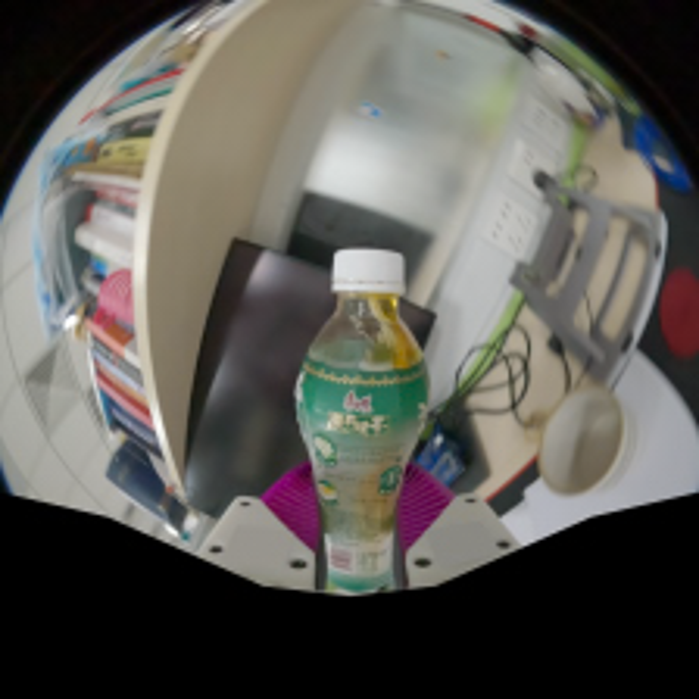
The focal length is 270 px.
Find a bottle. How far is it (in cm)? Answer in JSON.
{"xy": [363, 388], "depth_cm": 9.2}
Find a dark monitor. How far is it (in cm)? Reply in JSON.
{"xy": [266, 307], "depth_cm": 36.9}
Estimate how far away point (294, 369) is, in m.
0.390
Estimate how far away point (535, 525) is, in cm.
19.5
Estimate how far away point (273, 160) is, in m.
0.334
